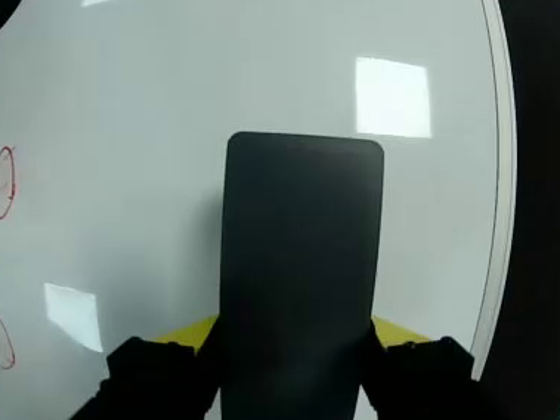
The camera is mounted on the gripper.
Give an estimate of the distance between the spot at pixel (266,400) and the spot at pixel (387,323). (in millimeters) Somewhere around 48 millimeters.
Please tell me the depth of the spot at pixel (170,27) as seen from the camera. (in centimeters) It's 16 centimeters away.
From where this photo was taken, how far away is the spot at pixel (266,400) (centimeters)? Estimated at 9 centimeters.
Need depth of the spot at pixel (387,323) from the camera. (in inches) Maybe 4 inches.
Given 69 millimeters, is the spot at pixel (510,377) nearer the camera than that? Nope.
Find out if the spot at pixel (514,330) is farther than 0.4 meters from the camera Nope.
